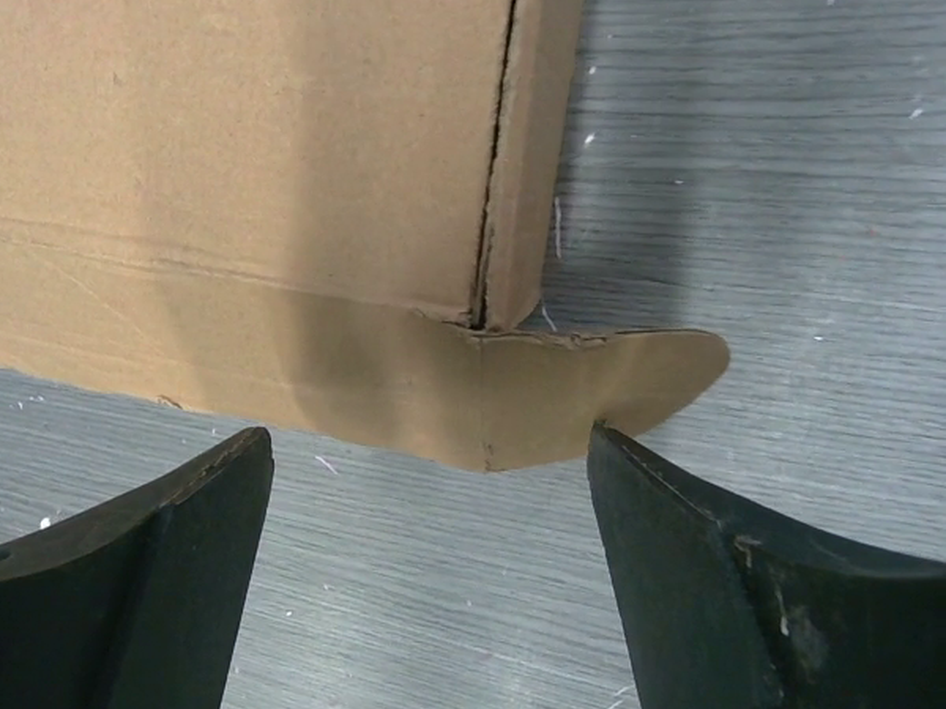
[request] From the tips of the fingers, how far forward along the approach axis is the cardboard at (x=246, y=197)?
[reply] about 29 millimeters
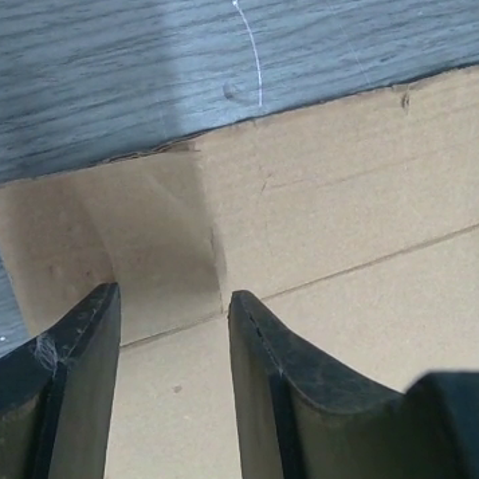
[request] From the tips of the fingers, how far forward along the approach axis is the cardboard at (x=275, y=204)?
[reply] about 26 millimeters
